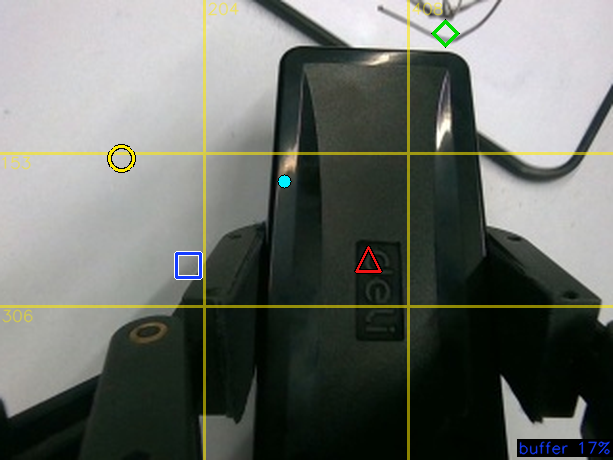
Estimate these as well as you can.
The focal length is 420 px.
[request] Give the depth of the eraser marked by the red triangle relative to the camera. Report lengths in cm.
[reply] The eraser marked by the red triangle sits about 8.0 cm away.
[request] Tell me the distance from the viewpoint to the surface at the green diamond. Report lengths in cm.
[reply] Depth: 16.0 cm.
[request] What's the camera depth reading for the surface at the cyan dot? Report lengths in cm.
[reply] The surface at the cyan dot sits about 8.6 cm away.
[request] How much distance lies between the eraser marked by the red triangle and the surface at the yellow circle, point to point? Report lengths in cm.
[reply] Straight line: 9.7 cm.
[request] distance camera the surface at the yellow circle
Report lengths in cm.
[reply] I'd say 13.9 cm.
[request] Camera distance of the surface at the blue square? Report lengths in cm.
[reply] Its depth is about 12.9 cm.
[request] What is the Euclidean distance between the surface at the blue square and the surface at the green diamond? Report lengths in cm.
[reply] I get 13.0 cm.
